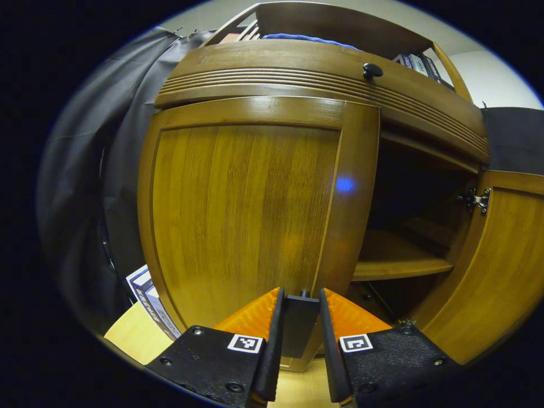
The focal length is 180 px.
Find the distance between the surface at (211, 286) and the camera. Report lengths in m. No need to be exact.
0.19
Could you figure out which of the surface at (416, 195) and the surface at (233, 305) is farther away?
surface at (416, 195)
I'd like the distance from the camera to the surface at (436, 190). Report lengths in m. No need to be exact.
0.29
Is the surface at (390, 271) or the surface at (330, 262) the nearer one?
surface at (330, 262)
Tell me the distance from the viewpoint to the surface at (355, 206). Report lengths in m. No need to be exact.
0.14
what's the real distance the surface at (436, 190) to the surface at (355, 206)
Report lengths in m. No need to be exact.
0.34
What is the direct line distance between the surface at (233, 305) and the surface at (416, 195)? Report lengths in m. No need to be exact.
0.48
